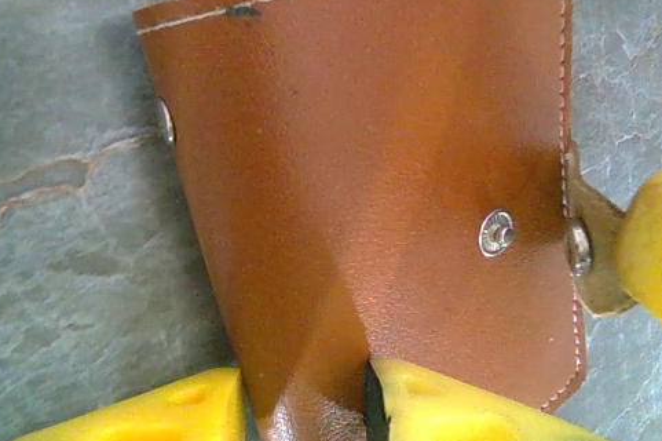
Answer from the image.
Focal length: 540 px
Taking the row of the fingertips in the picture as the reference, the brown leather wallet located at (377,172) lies above it.
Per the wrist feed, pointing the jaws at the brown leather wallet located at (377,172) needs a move up.
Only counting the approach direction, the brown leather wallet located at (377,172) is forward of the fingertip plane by 0.8 cm.
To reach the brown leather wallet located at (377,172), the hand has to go right.
